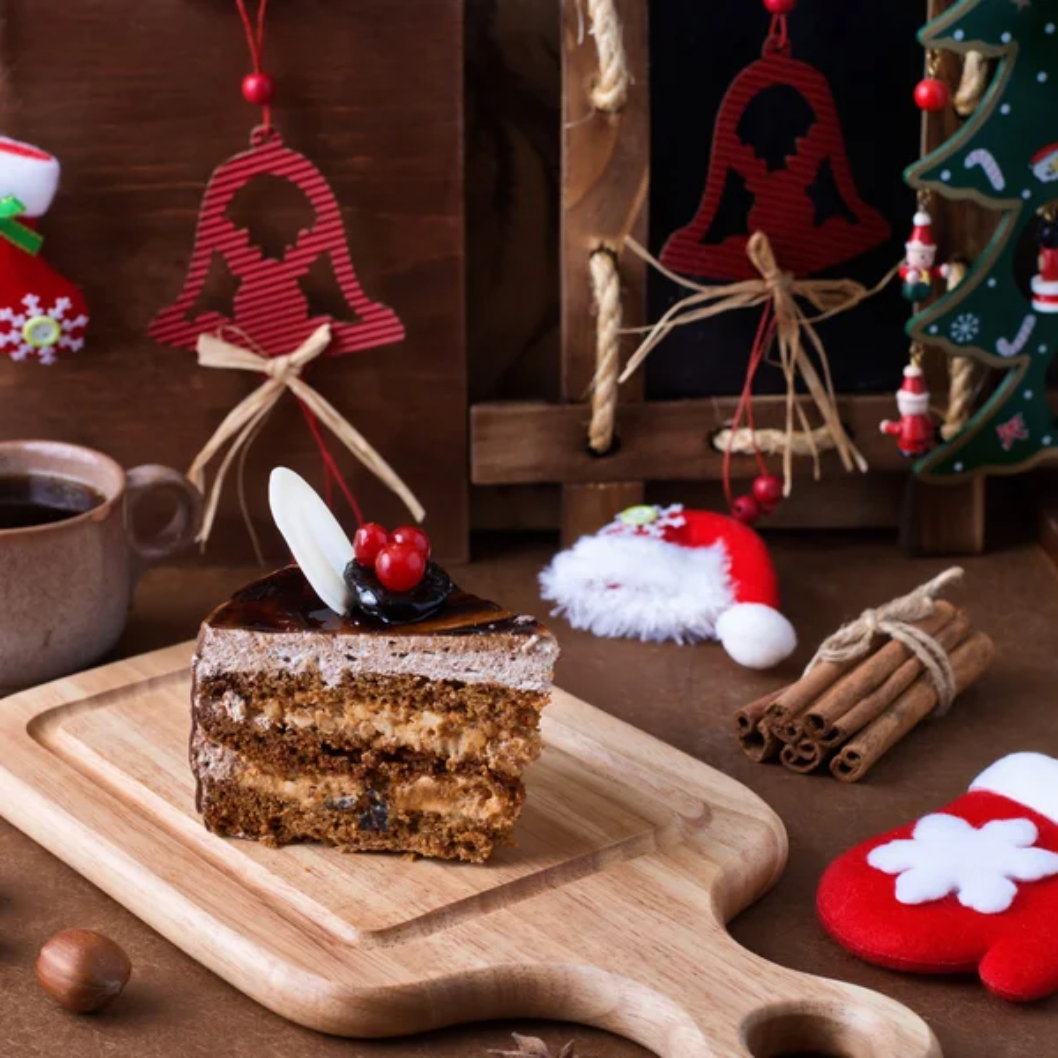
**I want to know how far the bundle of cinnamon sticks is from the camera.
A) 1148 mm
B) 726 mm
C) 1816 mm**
B

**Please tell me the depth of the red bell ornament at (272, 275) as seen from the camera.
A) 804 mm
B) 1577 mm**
A

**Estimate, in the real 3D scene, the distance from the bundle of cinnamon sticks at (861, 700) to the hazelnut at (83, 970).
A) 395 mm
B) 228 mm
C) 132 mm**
B

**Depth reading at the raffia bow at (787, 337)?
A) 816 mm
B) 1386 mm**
A

